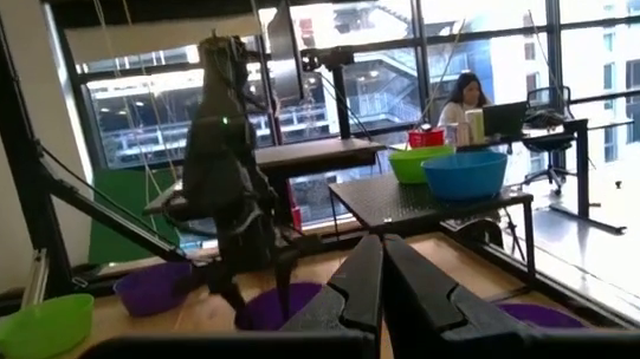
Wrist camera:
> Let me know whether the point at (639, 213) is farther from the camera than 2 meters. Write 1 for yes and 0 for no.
1
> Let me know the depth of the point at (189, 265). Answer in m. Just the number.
0.69
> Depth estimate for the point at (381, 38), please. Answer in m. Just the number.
3.53
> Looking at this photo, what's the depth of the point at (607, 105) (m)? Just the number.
3.83
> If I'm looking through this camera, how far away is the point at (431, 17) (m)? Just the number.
3.55
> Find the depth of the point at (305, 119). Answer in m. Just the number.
3.48
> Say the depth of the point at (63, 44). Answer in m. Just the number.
3.22
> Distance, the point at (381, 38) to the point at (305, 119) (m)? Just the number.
1.03
